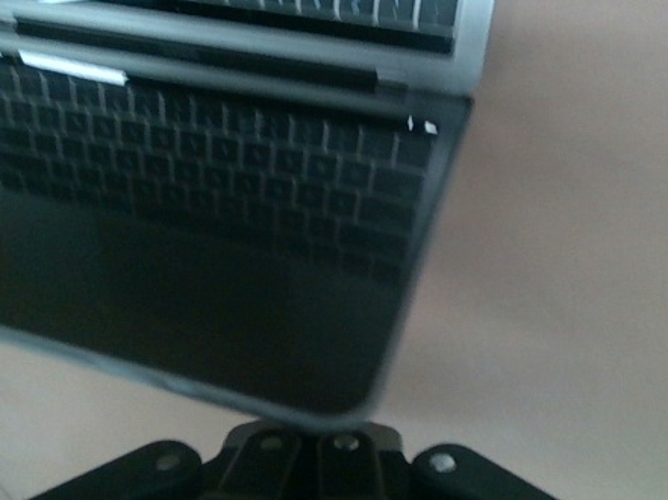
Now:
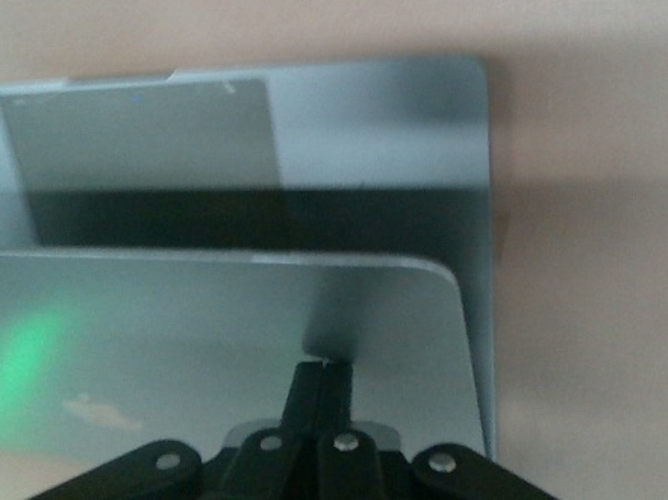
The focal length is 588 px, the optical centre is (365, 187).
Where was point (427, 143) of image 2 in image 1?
out of view
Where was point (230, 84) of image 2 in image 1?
out of view
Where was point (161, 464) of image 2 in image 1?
on the gripper
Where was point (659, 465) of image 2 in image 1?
[649, 34]
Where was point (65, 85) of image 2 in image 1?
out of view
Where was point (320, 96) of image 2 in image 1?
out of view
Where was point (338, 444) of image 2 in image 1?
on the gripper
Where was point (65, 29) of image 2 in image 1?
out of view
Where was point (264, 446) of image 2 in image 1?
on the gripper
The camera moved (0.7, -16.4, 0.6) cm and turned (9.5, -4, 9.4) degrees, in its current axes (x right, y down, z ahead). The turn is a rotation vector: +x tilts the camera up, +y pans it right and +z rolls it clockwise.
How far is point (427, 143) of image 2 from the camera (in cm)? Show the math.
Same point in image 1: out of view, so can't triangulate
Depth ≈ 21.9 cm
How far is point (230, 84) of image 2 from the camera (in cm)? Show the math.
Same point in image 1: out of view, so can't triangulate
Depth ≈ 23.3 cm
